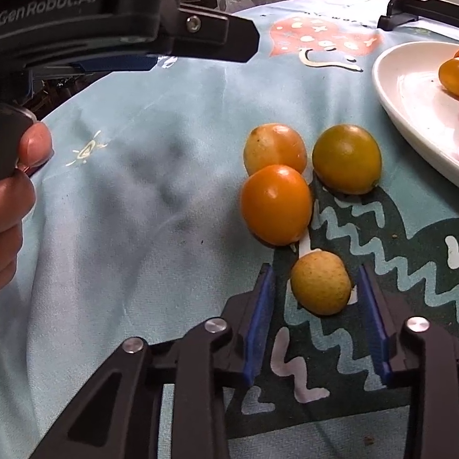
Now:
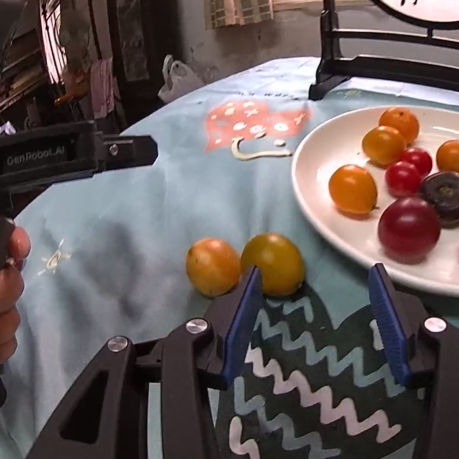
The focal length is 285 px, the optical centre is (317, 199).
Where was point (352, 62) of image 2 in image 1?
[424, 3]
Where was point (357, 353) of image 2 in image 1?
[430, 269]
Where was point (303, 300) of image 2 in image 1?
[374, 205]
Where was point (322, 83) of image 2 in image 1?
[393, 16]
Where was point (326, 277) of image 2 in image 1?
[402, 185]
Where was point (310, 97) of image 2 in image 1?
[379, 27]
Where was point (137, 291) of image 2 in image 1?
[181, 178]
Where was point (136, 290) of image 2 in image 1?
[180, 177]
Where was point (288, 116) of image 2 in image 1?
[358, 38]
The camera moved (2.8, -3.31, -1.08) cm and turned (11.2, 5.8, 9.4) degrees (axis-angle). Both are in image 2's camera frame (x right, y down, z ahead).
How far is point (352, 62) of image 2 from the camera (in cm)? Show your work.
Match in image 1: (424, 3)
Lens distortion: too large to triangulate
Depth by eye ≈ 45.0 cm
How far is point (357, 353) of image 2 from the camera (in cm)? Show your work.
Match in image 1: (430, 269)
Lens distortion: too large to triangulate
Depth by eye ≈ 14.0 cm
